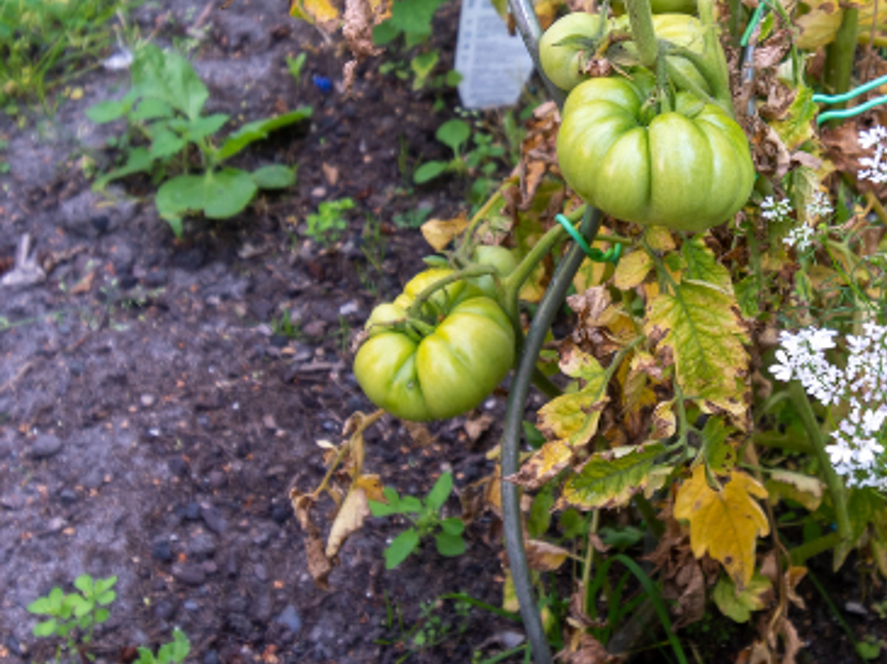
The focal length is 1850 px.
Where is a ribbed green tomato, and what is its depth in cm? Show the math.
Position in the image: (652, 156)
Edge pixels: (562, 125), (749, 188)
Size in pixels = √((749 − 562)² + (188 − 125)²) = 197 px
Physical size ≈ 8.3 cm
Distance = focal length × physical size / size in pixels = 1850 × 8.3 / 197 = 77.9 cm
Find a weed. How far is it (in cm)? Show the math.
Position in the image: (183, 134)
Edge pixels: (130, 91), (253, 195)
Size in pixels = √((253 − 130)² + (195 − 91)²) = 161 px
Physical size ≈ 11.4 cm
Distance = focal length × physical size / size in pixels = 1850 × 11.4 / 161 = 131.0 cm
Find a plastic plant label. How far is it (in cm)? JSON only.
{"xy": [487, 49], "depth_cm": 135.9}
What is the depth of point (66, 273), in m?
1.255
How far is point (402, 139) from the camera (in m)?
1.378
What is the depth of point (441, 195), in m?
1.335
